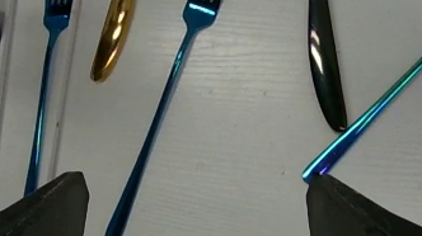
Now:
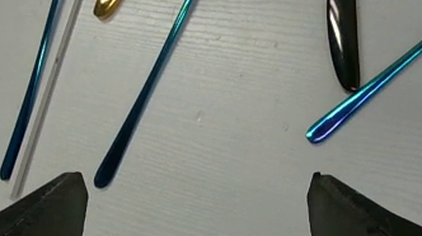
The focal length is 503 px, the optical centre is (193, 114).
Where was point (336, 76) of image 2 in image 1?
[324, 119]
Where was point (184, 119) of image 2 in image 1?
[185, 172]
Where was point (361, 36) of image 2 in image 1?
[344, 78]
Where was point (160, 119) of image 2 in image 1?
[162, 173]
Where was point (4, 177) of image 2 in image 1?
out of view
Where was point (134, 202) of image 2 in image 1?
out of view
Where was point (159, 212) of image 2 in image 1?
out of view
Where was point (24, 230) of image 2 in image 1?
on the gripper
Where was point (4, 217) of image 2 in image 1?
on the gripper
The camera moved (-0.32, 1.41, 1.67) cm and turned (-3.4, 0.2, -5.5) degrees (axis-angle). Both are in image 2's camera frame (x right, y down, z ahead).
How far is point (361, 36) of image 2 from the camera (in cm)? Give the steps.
Match in image 1: (344, 78)
Lens distortion: small
With the camera's turn undone = (344, 78) rotated by (3.4, -0.2, 5.5) degrees = (347, 63)
Shift in y = 63 - 36 = 27 px
Pixels from centre = 63 - 114 = -51 px
Depth = (focal length · move down - pixels from centre · move ahead) / shift = (503 · 1.41 - (-51) · 1.67) / 27 = (709.23 - (-85.17)) / 27 = 794.4 / 27 = 29.4 cm
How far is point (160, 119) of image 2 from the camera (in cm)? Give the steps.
Match in image 1: (162, 173)
Lens distortion: small
With the camera's turn undone = (162, 173) rotated by (3.4, -0.2, 5.5) degrees = (156, 140)
Shift in y = 140 - 119 = 21 px
Pixels from centre = 140 - 114 = 26 px
Depth = (focal length · move down - pixels from centre · move ahead) / shift = (503 · 1.41 - 26 · 1.67) / 21 = (709.23 - 43.42) / 21 = 665.81 / 21 = 31.7 cm
